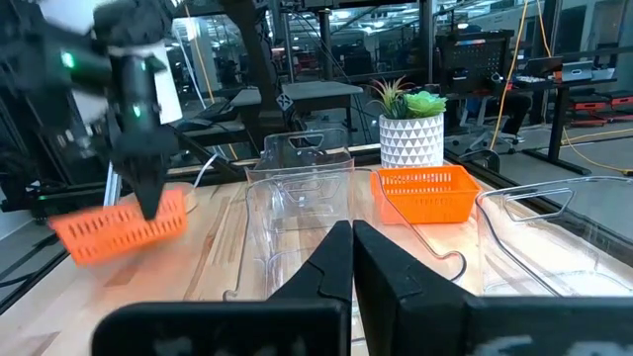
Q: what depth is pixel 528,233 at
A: 44.6 cm
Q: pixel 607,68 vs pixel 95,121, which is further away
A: Pixel 607,68
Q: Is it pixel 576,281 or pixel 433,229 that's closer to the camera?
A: Pixel 576,281
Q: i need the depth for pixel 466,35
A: 244.9 cm
